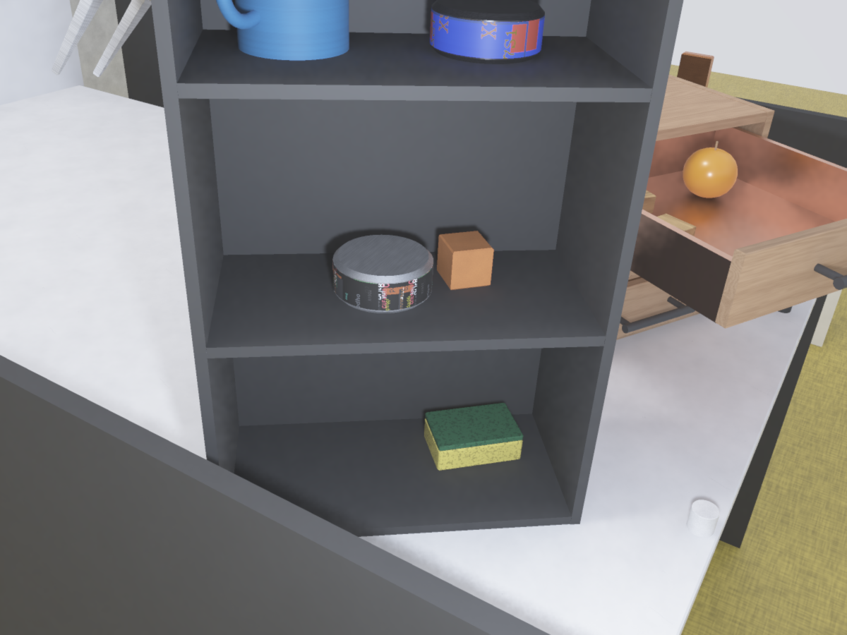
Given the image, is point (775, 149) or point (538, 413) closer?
point (538, 413)

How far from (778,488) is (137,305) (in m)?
1.452

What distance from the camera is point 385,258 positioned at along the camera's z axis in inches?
26.90

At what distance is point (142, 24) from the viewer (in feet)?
6.325

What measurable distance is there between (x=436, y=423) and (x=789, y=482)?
1340mm

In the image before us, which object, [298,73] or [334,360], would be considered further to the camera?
[334,360]

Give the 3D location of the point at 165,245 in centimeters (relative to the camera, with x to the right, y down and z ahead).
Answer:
(-38.7, -10.8, 122.5)

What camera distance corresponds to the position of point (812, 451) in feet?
6.389

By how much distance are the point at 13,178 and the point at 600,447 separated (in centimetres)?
112.1

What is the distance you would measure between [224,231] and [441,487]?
316 millimetres

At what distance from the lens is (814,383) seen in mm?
2195

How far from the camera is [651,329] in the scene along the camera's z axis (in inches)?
42.43

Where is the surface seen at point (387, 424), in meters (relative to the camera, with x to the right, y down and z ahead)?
(-0.039, 0.114, 0.868)

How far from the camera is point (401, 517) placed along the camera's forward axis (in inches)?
29.64

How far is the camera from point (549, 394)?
2.710 feet

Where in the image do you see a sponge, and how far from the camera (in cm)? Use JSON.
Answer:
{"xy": [472, 436], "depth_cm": 80.8}

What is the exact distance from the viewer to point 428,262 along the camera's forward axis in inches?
26.86

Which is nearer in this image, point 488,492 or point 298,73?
point 298,73
